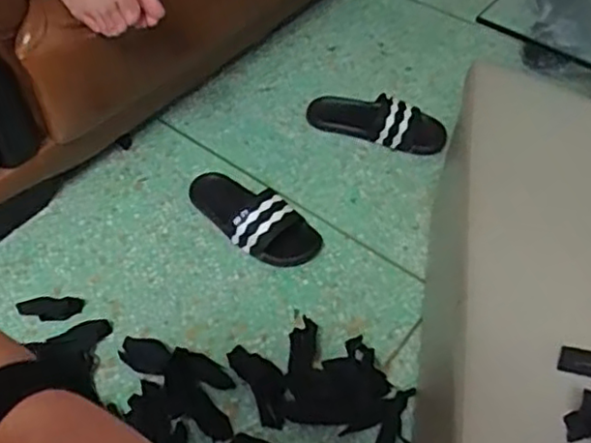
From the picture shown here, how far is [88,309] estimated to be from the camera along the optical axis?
3.309ft

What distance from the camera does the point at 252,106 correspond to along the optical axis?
129.2cm

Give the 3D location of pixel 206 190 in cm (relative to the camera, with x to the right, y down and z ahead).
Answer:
(-15.4, -5.4, 113.8)

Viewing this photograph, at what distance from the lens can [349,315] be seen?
103.1cm

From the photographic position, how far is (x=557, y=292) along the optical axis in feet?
2.10

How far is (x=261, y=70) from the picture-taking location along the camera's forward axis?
134.2 centimetres

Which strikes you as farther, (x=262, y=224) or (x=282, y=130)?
(x=282, y=130)

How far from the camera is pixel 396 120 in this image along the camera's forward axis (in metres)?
1.23

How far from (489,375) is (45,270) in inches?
28.88

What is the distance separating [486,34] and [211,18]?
0.71 meters

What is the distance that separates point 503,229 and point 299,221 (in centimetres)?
45.1

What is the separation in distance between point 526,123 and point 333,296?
1.360ft

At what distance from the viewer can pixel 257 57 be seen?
4.518 ft

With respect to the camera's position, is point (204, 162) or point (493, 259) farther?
point (204, 162)

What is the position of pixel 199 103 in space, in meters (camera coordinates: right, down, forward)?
(-0.188, -0.232, 1.291)

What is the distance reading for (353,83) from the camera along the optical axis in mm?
1360

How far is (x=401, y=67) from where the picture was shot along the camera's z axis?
139.5 cm

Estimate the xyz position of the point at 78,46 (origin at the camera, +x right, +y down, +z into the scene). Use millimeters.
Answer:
(-317, -256, 954)

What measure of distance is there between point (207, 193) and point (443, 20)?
0.73 m

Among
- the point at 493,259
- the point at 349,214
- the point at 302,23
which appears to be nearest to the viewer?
the point at 493,259

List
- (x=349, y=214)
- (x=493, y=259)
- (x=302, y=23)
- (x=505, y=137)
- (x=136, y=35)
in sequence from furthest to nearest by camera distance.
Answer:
(x=302, y=23)
(x=349, y=214)
(x=136, y=35)
(x=505, y=137)
(x=493, y=259)

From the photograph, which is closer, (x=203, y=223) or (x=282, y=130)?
(x=203, y=223)

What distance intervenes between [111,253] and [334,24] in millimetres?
716
